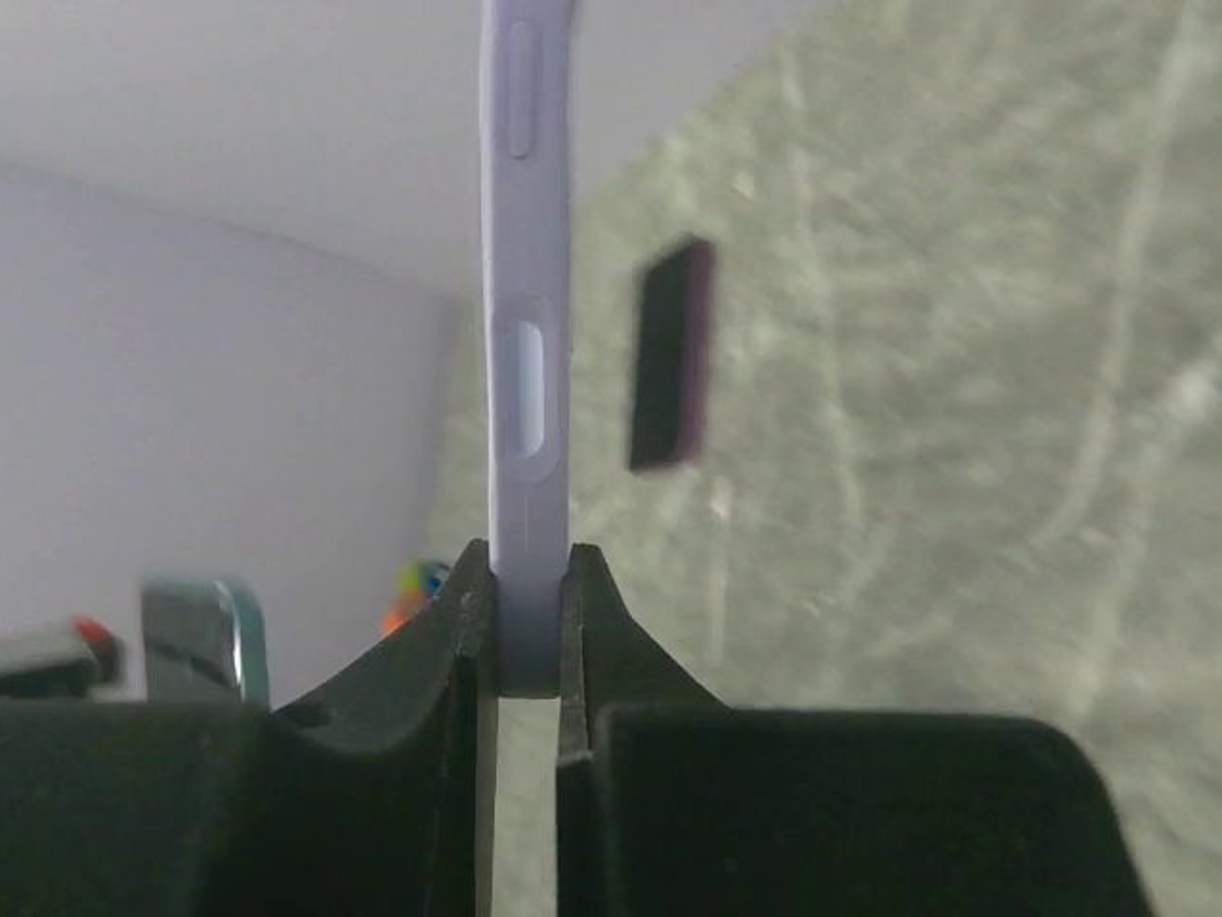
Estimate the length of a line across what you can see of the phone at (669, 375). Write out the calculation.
Real span ~ 15.0 cm
Edge pixels: (663, 469), (679, 244)
Span in the image = sqrt((679 - 663)**2 + (469 - 244)**2) = 226 px
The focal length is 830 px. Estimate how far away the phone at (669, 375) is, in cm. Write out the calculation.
Distance from the camera = focal length * real span / span in the image = 830 * 15.0 / 226 = 55.1 cm
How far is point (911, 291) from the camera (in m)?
0.37
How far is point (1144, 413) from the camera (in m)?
0.27
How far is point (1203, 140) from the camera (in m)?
0.27
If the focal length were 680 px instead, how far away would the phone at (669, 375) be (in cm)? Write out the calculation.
Distance from the camera = focal length * real span / span in the image = 680 * 15.0 / 226 = 45.1 cm
